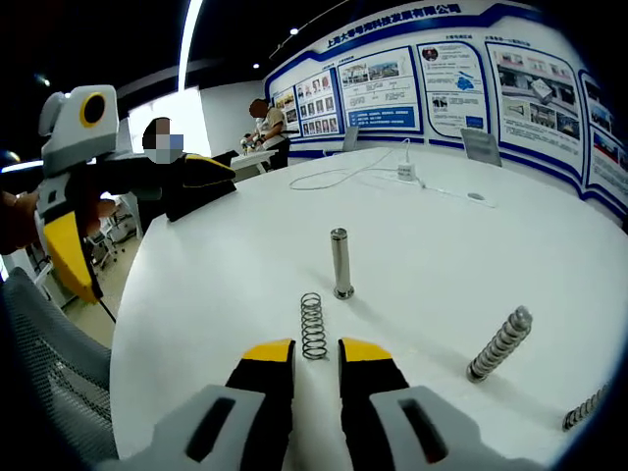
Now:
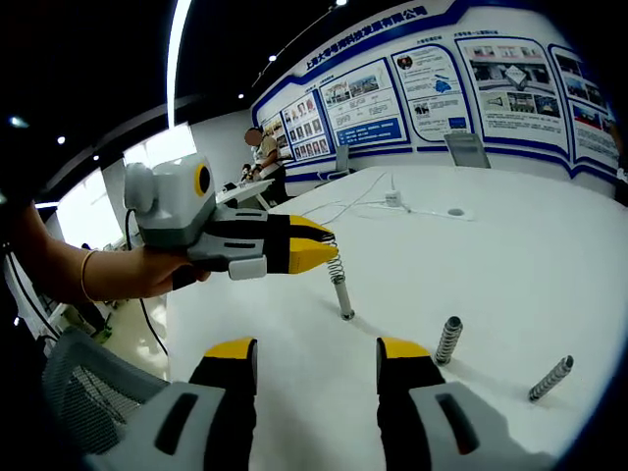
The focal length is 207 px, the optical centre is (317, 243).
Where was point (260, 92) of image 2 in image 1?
[276, 64]
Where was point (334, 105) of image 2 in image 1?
[350, 85]
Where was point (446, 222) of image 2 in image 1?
[465, 204]
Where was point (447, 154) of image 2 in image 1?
[461, 150]
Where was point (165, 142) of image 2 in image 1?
[172, 105]
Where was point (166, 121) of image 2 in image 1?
[176, 83]
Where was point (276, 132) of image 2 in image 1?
[286, 106]
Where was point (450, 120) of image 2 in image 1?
[468, 118]
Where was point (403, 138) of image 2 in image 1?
[416, 128]
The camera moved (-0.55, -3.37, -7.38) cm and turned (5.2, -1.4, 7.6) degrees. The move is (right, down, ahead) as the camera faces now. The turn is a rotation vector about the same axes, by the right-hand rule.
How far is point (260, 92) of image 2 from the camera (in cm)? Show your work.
In image 1: (276, 64)
Lens distortion: too large to triangulate
Estimated depth ≈ 340.7 cm
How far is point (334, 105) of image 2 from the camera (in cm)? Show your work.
In image 1: (350, 85)
Lens distortion: too large to triangulate
Estimated depth ≈ 239.5 cm
